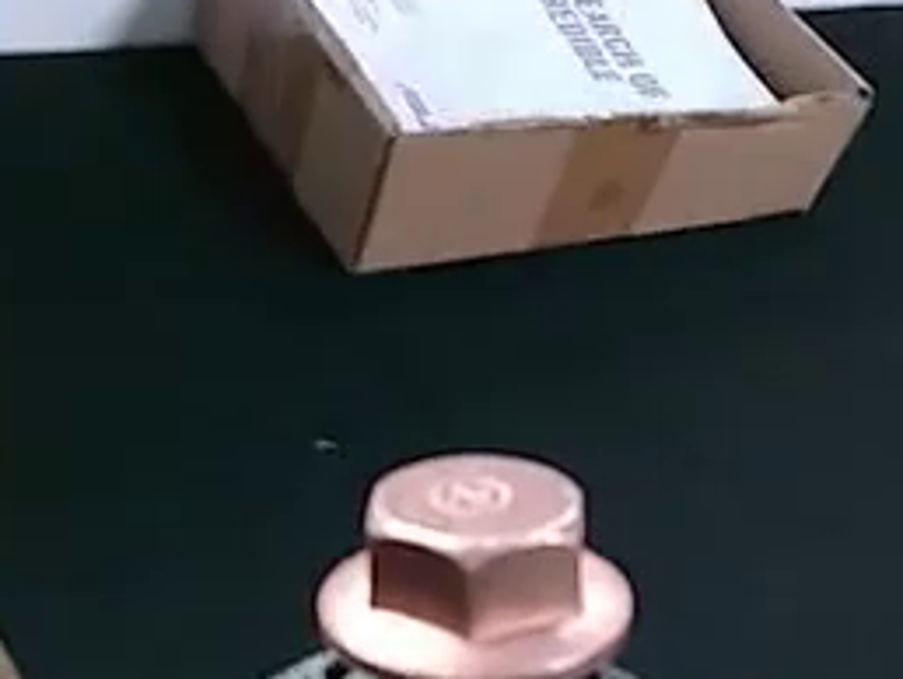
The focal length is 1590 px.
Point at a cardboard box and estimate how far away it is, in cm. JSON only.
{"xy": [393, 197], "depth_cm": 43.8}
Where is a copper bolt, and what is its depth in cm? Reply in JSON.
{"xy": [477, 603], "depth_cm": 11.3}
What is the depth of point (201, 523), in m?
0.36
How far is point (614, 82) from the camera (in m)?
0.50
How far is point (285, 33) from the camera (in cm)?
45.3
